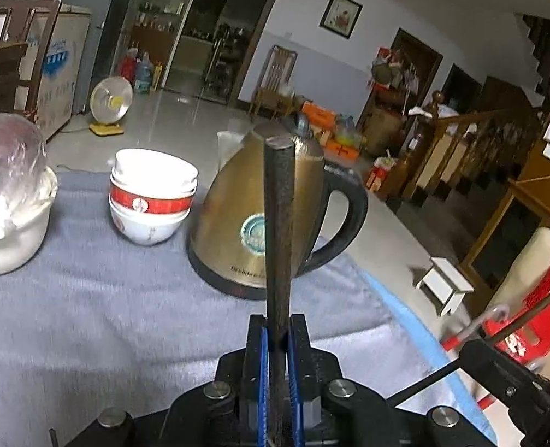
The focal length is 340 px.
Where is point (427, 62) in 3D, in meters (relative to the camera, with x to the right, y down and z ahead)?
(2.347, -2.509, 4.386)

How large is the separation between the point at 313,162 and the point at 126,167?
0.225 metres

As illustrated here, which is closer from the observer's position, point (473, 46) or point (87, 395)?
point (87, 395)

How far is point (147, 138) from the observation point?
242.5 centimetres

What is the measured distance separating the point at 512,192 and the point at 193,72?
4174mm

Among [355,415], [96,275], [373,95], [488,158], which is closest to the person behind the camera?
[355,415]

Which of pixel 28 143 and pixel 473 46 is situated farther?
pixel 473 46

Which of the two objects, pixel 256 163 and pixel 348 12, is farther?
pixel 348 12

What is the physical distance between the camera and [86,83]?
2.165 meters

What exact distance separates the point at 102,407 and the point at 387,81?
5130mm

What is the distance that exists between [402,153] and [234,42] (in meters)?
2.747

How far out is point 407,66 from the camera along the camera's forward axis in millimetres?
4386

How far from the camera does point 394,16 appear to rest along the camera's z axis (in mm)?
3922

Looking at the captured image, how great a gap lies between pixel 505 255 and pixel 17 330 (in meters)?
2.448

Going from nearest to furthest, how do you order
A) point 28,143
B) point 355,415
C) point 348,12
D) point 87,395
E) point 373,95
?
point 355,415, point 87,395, point 28,143, point 348,12, point 373,95

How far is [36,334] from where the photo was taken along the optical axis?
0.813 feet

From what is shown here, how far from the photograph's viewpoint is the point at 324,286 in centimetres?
49.7

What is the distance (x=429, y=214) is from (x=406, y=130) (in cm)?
201.0

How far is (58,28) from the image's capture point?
4.316 feet

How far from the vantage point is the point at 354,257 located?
1.978 m

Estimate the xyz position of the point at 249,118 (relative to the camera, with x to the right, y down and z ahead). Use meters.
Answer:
(-0.322, -1.337, 4.128)

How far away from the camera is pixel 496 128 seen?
2848mm

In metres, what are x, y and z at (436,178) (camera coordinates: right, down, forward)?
(1.595, -0.452, 3.051)
